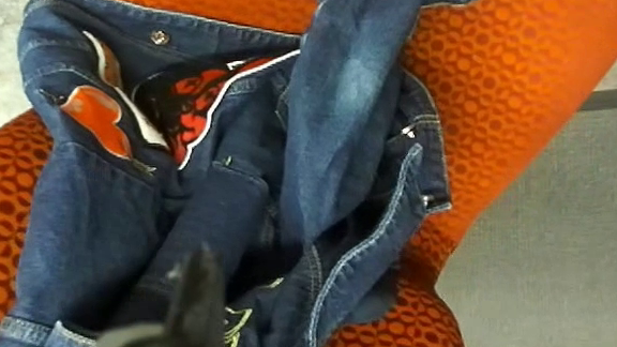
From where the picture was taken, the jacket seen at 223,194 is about 63 cm away.
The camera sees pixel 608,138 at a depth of 140 cm.
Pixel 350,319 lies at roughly 60 cm from the camera.
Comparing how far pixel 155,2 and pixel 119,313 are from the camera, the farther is pixel 155,2.
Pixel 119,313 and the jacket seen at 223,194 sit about 13 cm from each other.
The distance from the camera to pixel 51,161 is 56 cm.
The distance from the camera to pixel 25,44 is 67 cm.
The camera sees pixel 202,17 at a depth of 76 cm.
